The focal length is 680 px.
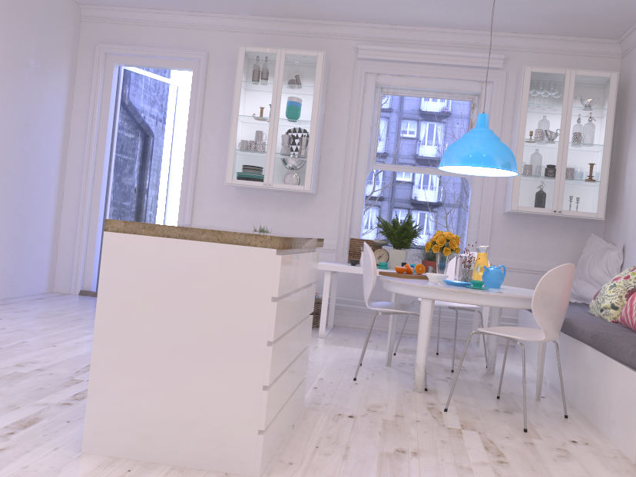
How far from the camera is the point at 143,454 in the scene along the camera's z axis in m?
2.44

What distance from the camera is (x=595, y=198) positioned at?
5.95 meters

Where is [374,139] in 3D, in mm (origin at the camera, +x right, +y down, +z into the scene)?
(560, -982, 6734)

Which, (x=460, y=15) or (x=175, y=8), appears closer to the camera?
(x=460, y=15)

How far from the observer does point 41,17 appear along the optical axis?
20.6 feet

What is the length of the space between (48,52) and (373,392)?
4.66m

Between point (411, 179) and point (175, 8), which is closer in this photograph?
point (175, 8)

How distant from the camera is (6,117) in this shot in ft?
19.4

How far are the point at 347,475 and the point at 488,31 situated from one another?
5049 millimetres

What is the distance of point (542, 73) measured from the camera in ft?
19.7

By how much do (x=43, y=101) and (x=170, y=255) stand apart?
15.5 feet

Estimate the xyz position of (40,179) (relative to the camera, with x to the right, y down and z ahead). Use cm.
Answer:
(-265, -56, 655)

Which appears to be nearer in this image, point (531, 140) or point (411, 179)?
point (531, 140)

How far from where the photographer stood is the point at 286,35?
6717 millimetres

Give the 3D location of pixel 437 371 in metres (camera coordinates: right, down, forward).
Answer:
(0.83, 0.92, 4.70)

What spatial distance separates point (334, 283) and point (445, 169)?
5.97 feet

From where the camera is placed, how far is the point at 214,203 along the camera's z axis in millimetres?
6805

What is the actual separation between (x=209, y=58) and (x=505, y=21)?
2.87 metres

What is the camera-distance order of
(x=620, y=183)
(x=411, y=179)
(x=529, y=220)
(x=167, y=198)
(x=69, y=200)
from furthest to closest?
(x=411, y=179), (x=167, y=198), (x=69, y=200), (x=529, y=220), (x=620, y=183)

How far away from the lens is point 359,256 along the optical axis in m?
6.30

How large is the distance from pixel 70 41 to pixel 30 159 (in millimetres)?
1334

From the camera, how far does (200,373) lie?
2.41 metres

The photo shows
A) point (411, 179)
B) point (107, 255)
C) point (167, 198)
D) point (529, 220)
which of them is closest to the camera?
point (107, 255)
